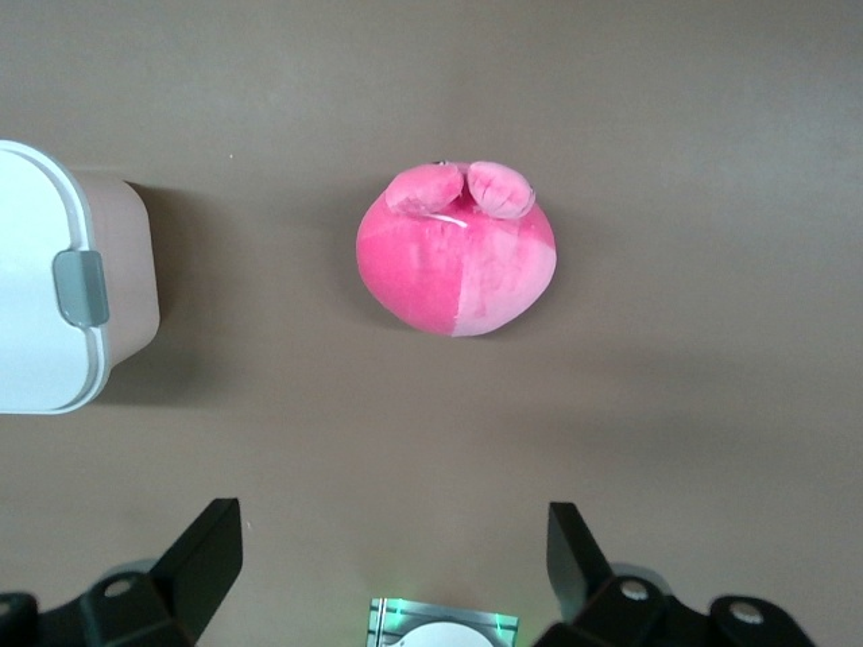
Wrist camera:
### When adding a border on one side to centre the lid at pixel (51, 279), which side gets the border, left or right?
Left.

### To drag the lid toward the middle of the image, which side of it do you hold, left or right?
Right.

